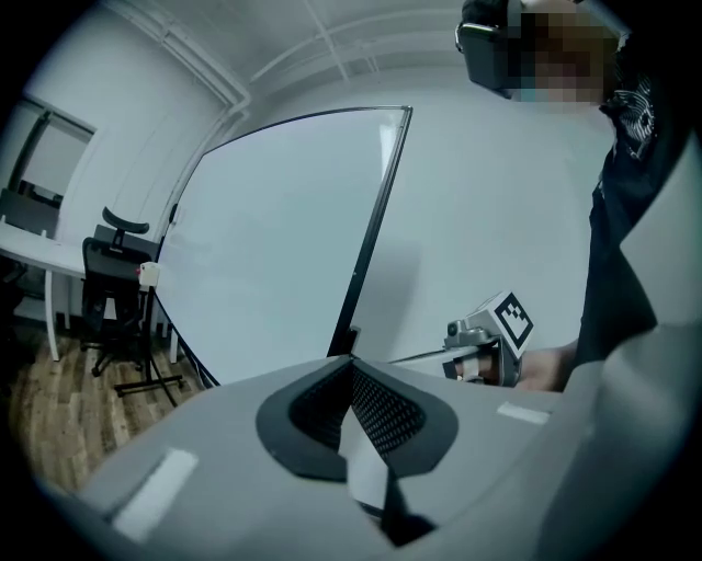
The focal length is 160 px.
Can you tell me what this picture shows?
A fisheye view of a white-walled room with a large whiteboard, a desk and black office chair on the left, and a person in dark clothing on the right near a device with a black-and-white square marker.
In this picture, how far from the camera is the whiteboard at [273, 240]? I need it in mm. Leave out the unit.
366
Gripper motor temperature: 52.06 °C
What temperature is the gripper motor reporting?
52.06 °C
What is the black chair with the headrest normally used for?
It is normally used for sitting on, such as while working at a desk.
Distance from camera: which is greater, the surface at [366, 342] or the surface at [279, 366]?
surface at [366, 342]
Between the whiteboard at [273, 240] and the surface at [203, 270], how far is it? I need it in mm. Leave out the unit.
329
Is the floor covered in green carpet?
No, the floor has a brown wood-plank look.
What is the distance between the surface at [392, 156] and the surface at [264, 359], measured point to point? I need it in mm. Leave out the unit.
532
